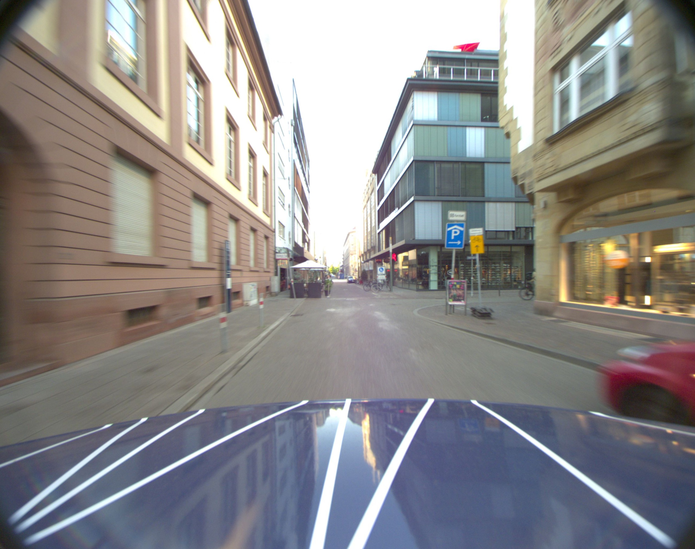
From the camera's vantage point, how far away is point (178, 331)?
6.79m

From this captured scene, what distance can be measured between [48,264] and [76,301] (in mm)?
700

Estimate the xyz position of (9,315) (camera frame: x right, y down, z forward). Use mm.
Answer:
(-5059, 571, 3635)

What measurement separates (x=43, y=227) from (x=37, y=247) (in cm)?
31

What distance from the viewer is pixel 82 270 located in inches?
167

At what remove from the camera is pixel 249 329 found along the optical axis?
758 centimetres

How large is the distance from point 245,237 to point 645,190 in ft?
44.4

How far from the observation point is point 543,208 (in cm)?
804

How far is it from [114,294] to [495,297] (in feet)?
59.0

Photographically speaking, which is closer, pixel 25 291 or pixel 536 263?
pixel 25 291

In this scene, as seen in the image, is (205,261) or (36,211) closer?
(36,211)

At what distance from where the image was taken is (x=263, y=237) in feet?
51.0

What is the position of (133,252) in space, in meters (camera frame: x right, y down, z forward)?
(-4.97, -0.57, 5.63)

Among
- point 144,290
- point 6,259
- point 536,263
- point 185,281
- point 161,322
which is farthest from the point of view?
point 536,263

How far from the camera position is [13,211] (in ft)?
12.0

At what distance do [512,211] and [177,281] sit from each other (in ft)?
77.1

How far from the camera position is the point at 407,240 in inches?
865

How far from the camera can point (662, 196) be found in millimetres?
6093

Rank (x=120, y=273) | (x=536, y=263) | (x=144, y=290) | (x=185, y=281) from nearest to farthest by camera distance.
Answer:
1. (x=120, y=273)
2. (x=144, y=290)
3. (x=185, y=281)
4. (x=536, y=263)

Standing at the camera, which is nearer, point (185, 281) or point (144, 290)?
point (144, 290)

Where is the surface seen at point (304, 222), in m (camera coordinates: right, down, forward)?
(-6.58, -8.00, 35.85)

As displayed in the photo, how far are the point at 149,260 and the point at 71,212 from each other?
6.77ft

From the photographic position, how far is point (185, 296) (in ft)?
23.5
